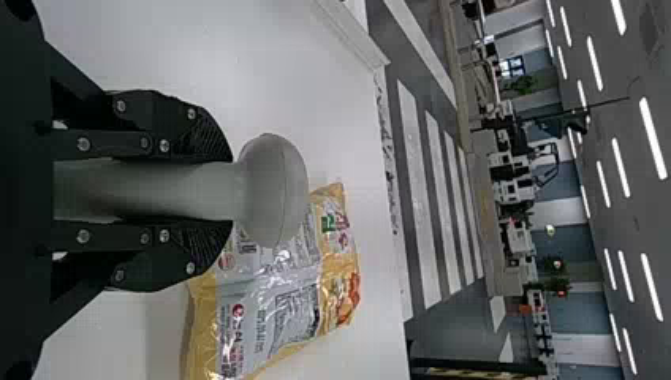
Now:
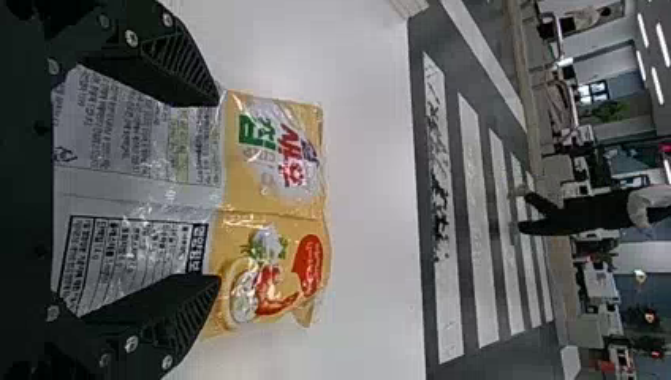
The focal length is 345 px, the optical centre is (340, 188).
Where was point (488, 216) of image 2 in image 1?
[427, 190]
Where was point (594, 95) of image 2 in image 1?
[512, 70]
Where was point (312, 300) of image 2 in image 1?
[354, 309]
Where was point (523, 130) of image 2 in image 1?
[453, 108]
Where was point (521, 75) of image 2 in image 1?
[450, 54]
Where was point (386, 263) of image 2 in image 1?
[378, 269]
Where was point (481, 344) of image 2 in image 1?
[427, 306]
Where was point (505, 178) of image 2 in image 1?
[440, 154]
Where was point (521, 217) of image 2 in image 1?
[455, 188]
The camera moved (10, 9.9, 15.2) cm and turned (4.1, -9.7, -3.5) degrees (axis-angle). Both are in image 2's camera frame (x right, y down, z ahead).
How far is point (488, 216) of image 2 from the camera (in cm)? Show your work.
In image 1: (427, 190)
Lens distortion: small
With the camera's turn undone = (427, 190) rotated by (-4.1, 9.7, 3.5) degrees = (492, 223)
Disparity in y = 223 - 216 = 7 px, too small to triangulate
Estimated depth: about 336.3 cm
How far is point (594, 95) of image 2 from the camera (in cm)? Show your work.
In image 1: (512, 70)
Lens distortion: small
With the camera's turn undone = (512, 70) rotated by (-4.1, 9.7, 3.5) degrees = (595, 99)
Disparity in y = 99 - 95 = 4 px, too small to triangulate
Estimated depth: about 1285.9 cm
